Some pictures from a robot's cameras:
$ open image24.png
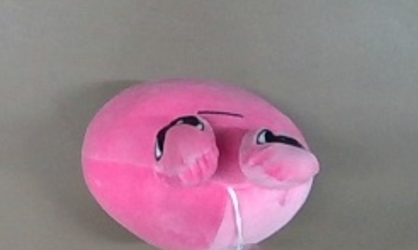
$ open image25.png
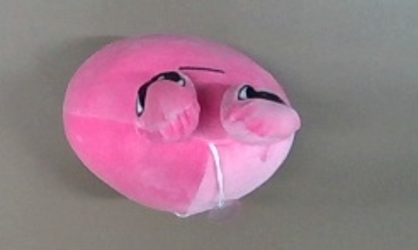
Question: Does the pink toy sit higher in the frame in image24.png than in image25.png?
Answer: No.

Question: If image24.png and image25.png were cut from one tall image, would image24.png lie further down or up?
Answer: Up.

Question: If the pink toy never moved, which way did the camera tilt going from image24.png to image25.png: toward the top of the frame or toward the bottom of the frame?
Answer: Toward the bottom of the frame.

